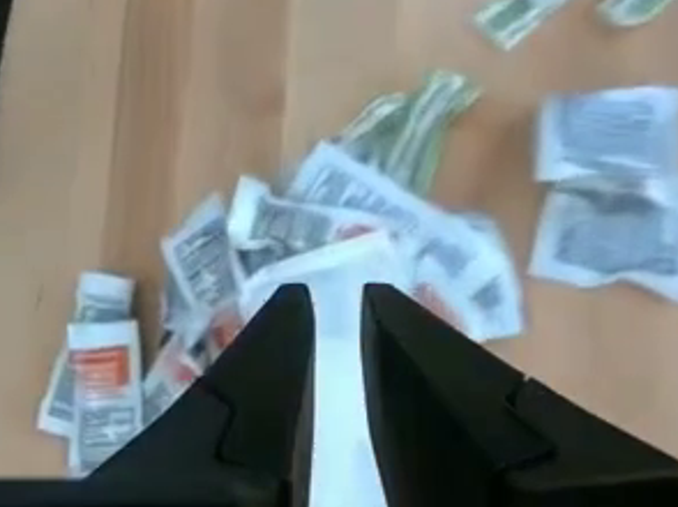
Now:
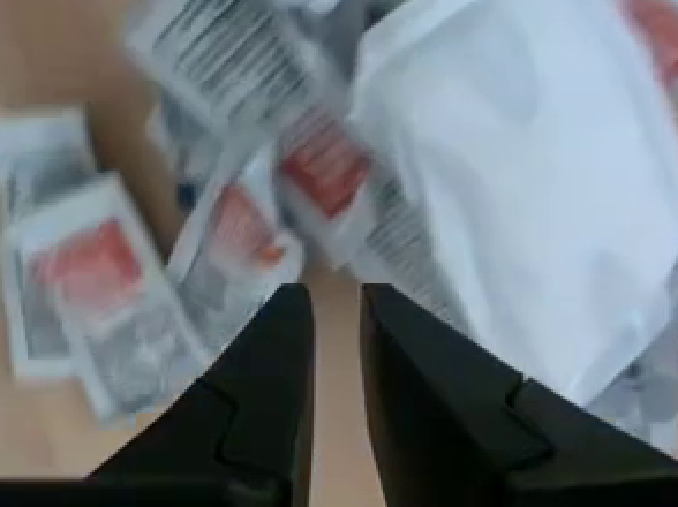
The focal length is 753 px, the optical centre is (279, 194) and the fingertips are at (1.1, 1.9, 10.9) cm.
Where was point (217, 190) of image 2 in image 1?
[177, 336]
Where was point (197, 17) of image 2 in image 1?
[196, 241]
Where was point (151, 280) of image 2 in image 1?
[132, 388]
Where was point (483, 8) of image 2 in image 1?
[333, 271]
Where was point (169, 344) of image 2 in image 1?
[125, 431]
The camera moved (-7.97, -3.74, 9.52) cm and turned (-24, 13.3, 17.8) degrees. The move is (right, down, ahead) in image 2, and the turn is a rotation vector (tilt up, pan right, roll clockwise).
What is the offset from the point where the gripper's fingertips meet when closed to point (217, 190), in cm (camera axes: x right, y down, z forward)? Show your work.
Match in image 1: (177, 336)
Lens distortion: small
Without the rotation = (177, 336) rotated by (24, -13.3, -17.8) degrees = (-8, 74)
Shift in x = -8 − 217 = -225 px
Pixels from centre = -8 − 279 = -287 px
Depth = (focal length × move right − pixels from centre × move ahead) / shift = (753 × (-7.97) − (-287) × 9.52) / (-225) = (-6001.41 − (-2732.24)) / (-225) = -3269.17 / (-225) = 14.5 cm
Right of the camera = (x − centre x) × depth / focal length = (217 − 279) × 14.5 / 753 = -1.2 cm
Down from the camera = (y − centre y) × depth / focal length = (190 − 194) × 14.5 / 753 = -0.1 cm
Offset = (right, down, depth) − fingertips = (-1.2, -0.1, 14.5) − (1.1, 1.9, 10.9) = (-2.3, -2.0, 3.6) cm
Is that point where the fingertips would close? no
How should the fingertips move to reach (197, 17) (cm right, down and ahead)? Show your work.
Match in image 1: (196, 241)
Lens distortion: small
Without the rotation = (196, 241) rotated by (24, -13.3, -17.8) degrees = (-31, -32)
Shift in x = -31 − 197 = -228 px
Pixels from centre = -31 − 279 = -310 px
Depth = (focal length × move right − pixels from centre × move ahead) / shift = (753 × (-7.97) − (-310) × 9.52) / (-228) = (-6001.41 − (-2951.2)) / (-228) = -3050.21 / (-228) = 13.4 cm
Right of the camera = (x − centre x) × depth / focal length = (197 − 279) × 13.4 / 753 = -1.5 cm
Down from the camera = (y − centre y) × depth / focal length = (17 − 194) × 13.4 / 753 = -3.1 cm
Offset = (right, down, depth) − fingertips = (-1.5, -3.1, 13.4) − (1.1, 1.9, 10.9) = (-2.6, -5.0, 2.5) cm
Is that point where the fingertips would close? no
